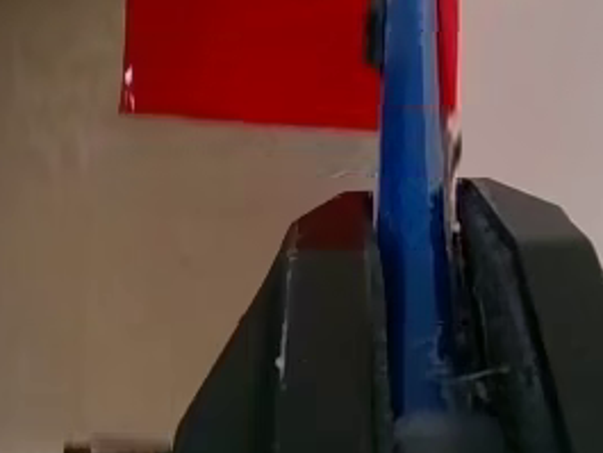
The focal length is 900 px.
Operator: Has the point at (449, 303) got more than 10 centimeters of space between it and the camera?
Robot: no
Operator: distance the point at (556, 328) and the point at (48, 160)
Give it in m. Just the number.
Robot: 0.103
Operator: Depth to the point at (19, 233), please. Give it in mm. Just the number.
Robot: 146
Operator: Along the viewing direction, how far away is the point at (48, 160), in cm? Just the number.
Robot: 14.8
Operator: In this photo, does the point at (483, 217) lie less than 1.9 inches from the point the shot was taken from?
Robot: no
